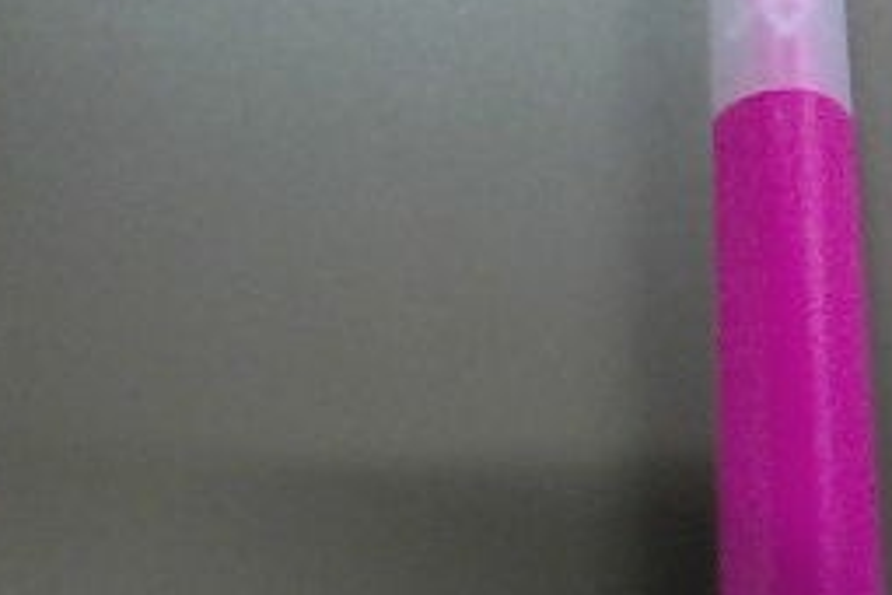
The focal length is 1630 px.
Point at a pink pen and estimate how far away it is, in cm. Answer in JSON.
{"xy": [799, 523], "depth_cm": 15.2}
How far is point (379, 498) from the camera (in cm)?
17.1
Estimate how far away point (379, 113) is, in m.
0.186
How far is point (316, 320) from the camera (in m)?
0.178
